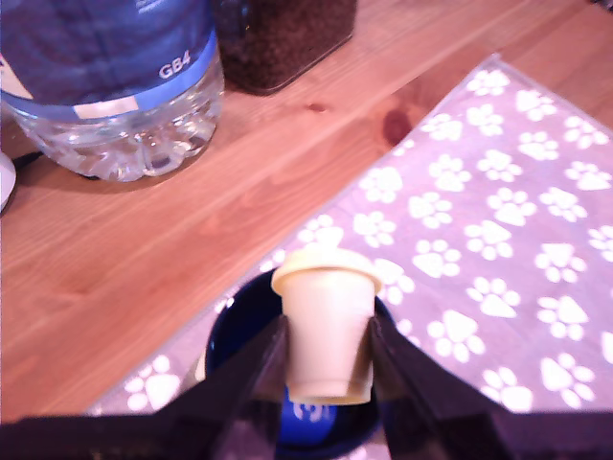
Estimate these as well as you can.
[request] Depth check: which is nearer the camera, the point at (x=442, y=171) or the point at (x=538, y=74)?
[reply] the point at (x=442, y=171)
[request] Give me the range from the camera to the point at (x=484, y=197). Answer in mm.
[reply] 339 mm
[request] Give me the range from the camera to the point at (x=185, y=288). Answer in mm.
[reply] 296 mm
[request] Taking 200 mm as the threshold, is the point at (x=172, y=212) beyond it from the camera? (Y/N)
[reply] Y
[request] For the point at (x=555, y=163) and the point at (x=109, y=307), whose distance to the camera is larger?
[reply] the point at (x=555, y=163)
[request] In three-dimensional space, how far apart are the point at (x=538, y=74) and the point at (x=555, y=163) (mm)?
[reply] 117 mm
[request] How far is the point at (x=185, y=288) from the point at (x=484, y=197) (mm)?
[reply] 234 mm
